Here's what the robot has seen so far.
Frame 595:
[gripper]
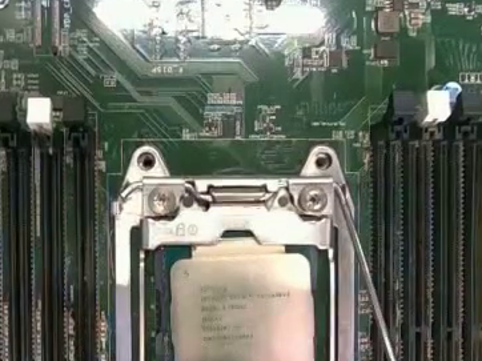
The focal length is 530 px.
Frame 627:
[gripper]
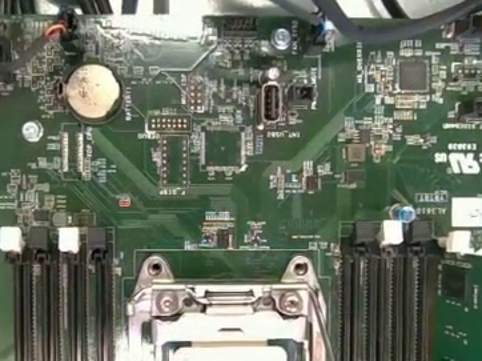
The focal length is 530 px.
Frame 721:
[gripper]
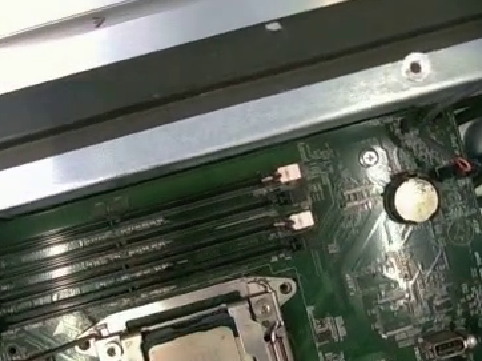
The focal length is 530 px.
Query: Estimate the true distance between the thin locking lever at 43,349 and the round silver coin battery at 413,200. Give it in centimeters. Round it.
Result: 18 centimetres
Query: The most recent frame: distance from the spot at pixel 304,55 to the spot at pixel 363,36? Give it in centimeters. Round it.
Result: 1 centimetre
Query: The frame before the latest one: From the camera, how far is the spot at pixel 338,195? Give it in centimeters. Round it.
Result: 21 centimetres
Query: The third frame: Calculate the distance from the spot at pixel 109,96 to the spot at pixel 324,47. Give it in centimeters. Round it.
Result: 4 centimetres
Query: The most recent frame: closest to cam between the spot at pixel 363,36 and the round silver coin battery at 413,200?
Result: The spot at pixel 363,36
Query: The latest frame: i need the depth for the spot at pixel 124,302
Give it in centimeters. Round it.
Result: 23 centimetres
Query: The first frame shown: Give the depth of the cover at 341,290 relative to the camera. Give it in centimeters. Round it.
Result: 17 centimetres
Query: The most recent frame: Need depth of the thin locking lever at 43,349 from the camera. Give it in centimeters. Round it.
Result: 23 centimetres
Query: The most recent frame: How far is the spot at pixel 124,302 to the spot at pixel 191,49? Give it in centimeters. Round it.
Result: 17 centimetres
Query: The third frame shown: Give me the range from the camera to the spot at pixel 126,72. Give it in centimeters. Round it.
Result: 9 centimetres
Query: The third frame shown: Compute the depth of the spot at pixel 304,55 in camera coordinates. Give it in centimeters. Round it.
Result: 9 centimetres
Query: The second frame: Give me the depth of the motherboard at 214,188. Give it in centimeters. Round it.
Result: 20 centimetres
